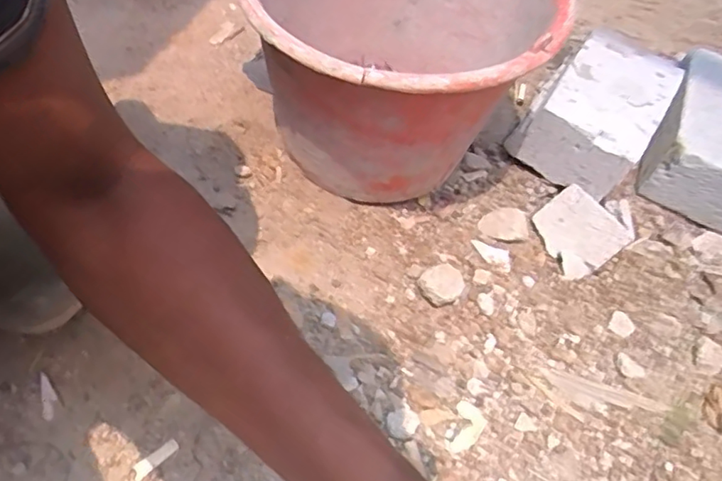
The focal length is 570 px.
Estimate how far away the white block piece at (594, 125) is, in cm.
62.9
